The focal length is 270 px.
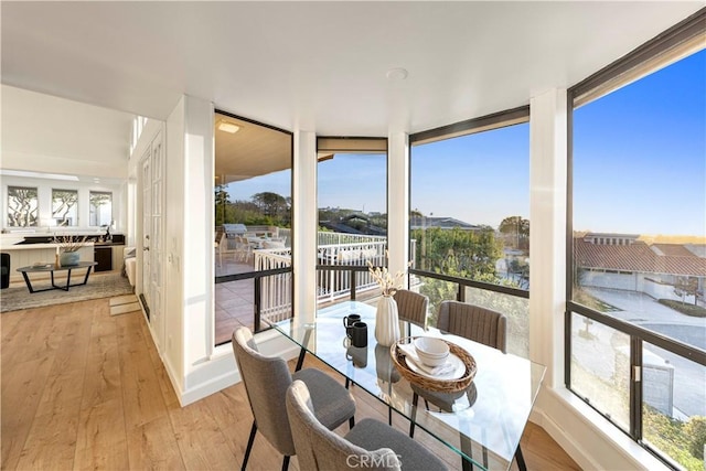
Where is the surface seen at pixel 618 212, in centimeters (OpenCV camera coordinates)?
(164, -14, 167)

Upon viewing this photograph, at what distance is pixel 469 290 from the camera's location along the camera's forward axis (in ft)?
8.61

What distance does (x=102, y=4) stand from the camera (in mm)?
1214

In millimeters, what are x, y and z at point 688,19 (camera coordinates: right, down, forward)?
(1612, -1037, 1292)

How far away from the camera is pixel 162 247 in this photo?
281cm

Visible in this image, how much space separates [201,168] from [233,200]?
0.45 meters

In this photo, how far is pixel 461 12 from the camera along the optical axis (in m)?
1.23

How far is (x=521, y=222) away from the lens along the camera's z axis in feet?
7.55

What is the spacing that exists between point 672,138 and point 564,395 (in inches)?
67.0

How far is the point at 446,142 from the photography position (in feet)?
9.44

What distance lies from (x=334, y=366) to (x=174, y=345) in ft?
5.83

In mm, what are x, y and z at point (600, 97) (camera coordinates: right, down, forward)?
(1633, -909, 1775)

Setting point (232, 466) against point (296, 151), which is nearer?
point (232, 466)

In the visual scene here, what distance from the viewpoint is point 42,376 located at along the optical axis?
8.25 ft

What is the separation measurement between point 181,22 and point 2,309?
18.8ft

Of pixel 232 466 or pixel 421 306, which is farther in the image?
pixel 421 306

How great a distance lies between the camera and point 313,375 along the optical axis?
5.46ft

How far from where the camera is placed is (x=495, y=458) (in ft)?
3.14

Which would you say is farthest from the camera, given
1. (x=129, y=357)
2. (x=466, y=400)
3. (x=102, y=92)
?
(x=129, y=357)

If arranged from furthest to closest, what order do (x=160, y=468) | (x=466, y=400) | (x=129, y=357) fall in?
(x=129, y=357), (x=160, y=468), (x=466, y=400)

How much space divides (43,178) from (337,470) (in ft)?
36.9

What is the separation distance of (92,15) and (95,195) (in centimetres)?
991
